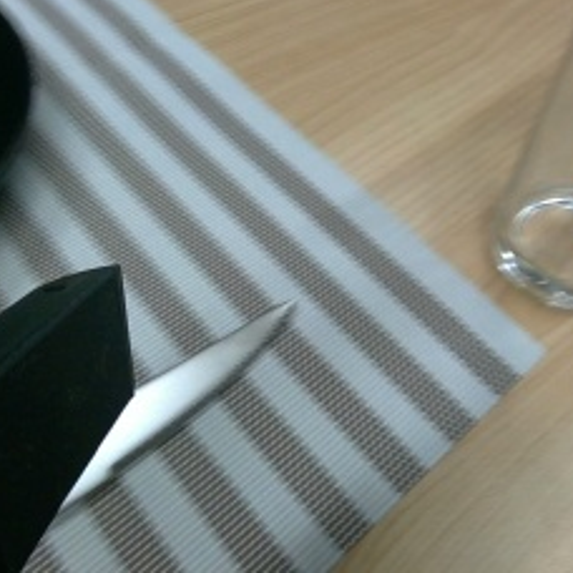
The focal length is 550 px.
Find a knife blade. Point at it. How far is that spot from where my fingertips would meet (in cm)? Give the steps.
Where the fingertips would meet: at (385, 308), depth ≈ 11.4 cm
Knife blade: at (184, 393), depth ≈ 16.5 cm
Forward = object depth − fingertip depth = 16.5 − 11.4 = 5.1 cm
Right of the fingertips ≈ -5.6 cm
Down from the fingertips ≈ 2.9 cm
Distance = √(forward² + right² + down²) = √(5.1² + (-5.6)² + 2.9²) = 8.1 cm
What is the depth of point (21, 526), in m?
0.063
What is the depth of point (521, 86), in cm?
26.5
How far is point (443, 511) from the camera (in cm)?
15.7
